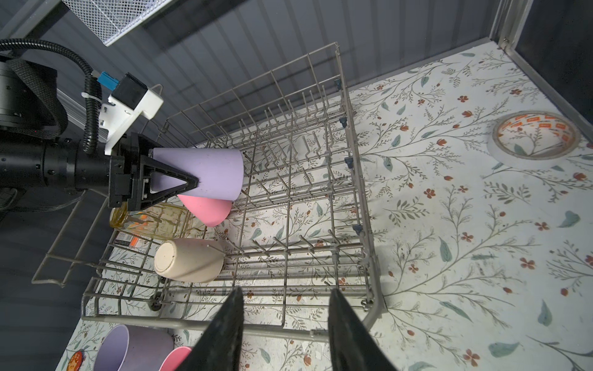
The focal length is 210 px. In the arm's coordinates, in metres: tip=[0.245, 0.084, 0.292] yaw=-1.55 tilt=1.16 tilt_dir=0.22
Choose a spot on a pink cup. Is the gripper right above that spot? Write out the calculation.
Pink cup: at (176, 357)
Going straight down, the gripper lands at: (365, 331)
Gap right in the picture ~ -0.263 m
Gap up in the picture ~ -0.025 m
Picture right, in the arm's axes = (cos(yaw), sin(yaw)) = (cos(-1.55), sin(-1.55)) = (0.021, -1.000)
Picture up, in the arm's axes = (-sin(yaw), cos(yaw)) = (1.000, 0.021)
Move = gap right * picture right + gap up * picture up = -0.263 * (0.021, -1.000) + (-0.025) * (1.000, 0.021) = (-0.031, 0.262) m
New position = tip + move = (0.245, 0.084) + (-0.031, 0.262) = (0.214, 0.346) m
Distance to move = sqrt((-0.031)**2 + 0.262**2) = 0.264 m
Lined up (within 0.02 m)? 0.264 >= 0.02, so no
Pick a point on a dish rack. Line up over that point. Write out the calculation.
Dish rack: at (295, 233)
Going straight down, the gripper lands at: (365, 331)
Gap right in the picture ~ -0.101 m
Gap up in the picture ~ 0.160 m
Picture right, in the arm's axes = (cos(yaw), sin(yaw)) = (cos(-1.55), sin(-1.55)) = (0.021, -1.000)
Picture up, in the arm's axes = (-sin(yaw), cos(yaw)) = (1.000, 0.021)
Move = gap right * picture right + gap up * picture up = -0.101 * (0.021, -1.000) + 0.160 * (1.000, 0.021) = (0.158, 0.104) m
New position = tip + move = (0.245, 0.084) + (0.158, 0.104) = (0.403, 0.188) m
Distance to move = sqrt(0.158**2 + 0.104**2) = 0.189 m
Lined up to begin with (within 0.02 m)? 0.189 >= 0.02, so no
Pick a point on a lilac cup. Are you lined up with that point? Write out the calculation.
Lilac cup: at (134, 348)
Going straight down, the gripper lands at: (365, 331)
Gap right in the picture ~ -0.359 m
Gap up in the picture ~ -0.014 m
Picture right, in the arm's axes = (cos(yaw), sin(yaw)) = (cos(-1.55), sin(-1.55)) = (0.021, -1.000)
Picture up, in the arm's axes = (-sin(yaw), cos(yaw)) = (1.000, 0.021)
Move = gap right * picture right + gap up * picture up = -0.359 * (0.021, -1.000) + (-0.014) * (1.000, 0.021) = (-0.022, 0.359) m
New position = tip + move = (0.245, 0.084) + (-0.022, 0.359) = (0.223, 0.443) m
Distance to move = sqrt((-0.022)**2 + 0.359**2) = 0.360 m
Lined up (within 0.02 m)? 0.360 >= 0.02, so no
